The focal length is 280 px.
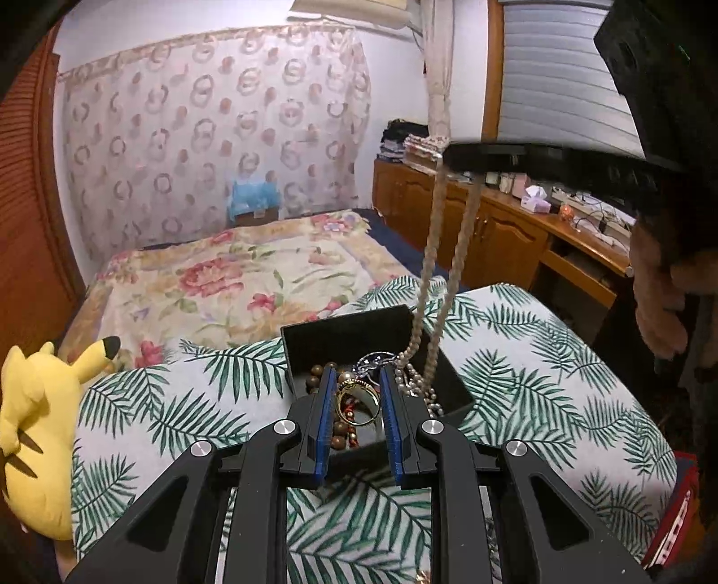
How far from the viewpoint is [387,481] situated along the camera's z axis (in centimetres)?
19.0

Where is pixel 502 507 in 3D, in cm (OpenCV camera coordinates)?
(4.0, 5.6, 5.3)

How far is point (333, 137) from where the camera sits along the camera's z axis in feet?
5.78

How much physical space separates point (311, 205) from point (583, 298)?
193.4cm

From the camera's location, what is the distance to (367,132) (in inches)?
73.73

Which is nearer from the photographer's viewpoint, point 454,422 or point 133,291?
point 454,422

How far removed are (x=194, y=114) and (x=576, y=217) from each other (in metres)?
2.37

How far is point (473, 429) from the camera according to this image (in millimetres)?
229

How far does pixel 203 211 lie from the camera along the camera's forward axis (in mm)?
1659

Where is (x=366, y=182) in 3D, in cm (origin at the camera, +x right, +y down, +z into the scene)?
(6.5, -102.2, 212.4)

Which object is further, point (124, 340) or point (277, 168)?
point (277, 168)

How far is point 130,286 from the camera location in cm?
82.2

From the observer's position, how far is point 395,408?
9.2 centimetres

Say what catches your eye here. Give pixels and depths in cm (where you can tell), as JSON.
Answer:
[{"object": "bead necklace", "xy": [423, 291]}, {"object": "open black box", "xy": [372, 341], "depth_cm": 28.3}, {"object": "floral bedspread", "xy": [251, 279], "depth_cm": 93.5}, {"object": "bench", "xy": [538, 359], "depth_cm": 30.1}, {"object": "yellow plush toy", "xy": [35, 426]}, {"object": "gold ring", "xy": [356, 399]}]

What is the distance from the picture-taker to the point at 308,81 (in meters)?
1.44

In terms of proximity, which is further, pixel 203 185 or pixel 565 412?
pixel 203 185

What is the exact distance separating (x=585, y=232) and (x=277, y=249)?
150.6 cm

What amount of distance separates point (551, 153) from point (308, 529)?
0.858 ft
